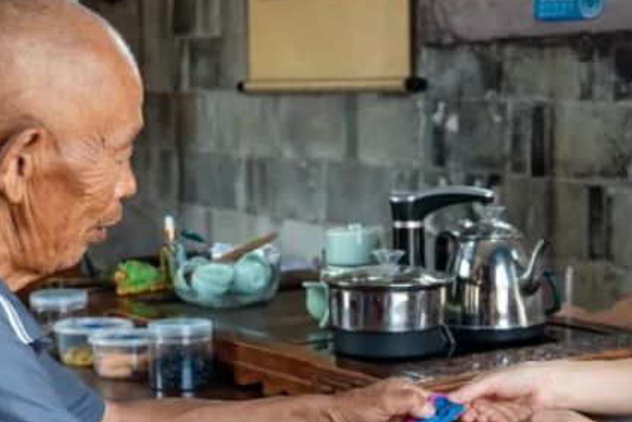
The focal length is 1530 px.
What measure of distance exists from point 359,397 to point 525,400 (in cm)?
25

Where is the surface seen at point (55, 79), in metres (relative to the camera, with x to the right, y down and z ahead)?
(-0.27, -0.14, 1.62)

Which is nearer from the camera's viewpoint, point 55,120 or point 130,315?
point 55,120

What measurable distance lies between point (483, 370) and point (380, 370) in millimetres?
156

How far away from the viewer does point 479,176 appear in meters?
4.41

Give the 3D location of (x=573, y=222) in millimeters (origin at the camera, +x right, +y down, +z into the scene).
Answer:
(690, 31, 4076)

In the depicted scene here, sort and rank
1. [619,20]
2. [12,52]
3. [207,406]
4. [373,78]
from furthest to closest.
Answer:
[373,78]
[619,20]
[207,406]
[12,52]

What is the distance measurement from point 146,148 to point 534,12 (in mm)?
2437

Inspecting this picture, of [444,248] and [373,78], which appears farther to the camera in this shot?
[373,78]

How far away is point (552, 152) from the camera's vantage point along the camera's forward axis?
4.14 metres

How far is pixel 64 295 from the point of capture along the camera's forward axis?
9.66 feet

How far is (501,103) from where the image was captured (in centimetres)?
430

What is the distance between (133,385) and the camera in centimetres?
255

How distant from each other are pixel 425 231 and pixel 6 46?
1.44 metres

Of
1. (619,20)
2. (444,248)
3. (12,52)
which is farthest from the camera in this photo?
(619,20)

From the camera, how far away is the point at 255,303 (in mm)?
2995

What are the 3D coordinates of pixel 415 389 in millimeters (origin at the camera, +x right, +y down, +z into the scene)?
(136, 246, 2089)

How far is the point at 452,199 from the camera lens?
273 cm

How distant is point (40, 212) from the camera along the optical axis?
1654 mm

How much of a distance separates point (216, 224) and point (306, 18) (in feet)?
3.35

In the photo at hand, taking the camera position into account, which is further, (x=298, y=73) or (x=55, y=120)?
(x=298, y=73)

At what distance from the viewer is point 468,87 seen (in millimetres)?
4434

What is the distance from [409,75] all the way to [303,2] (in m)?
0.68
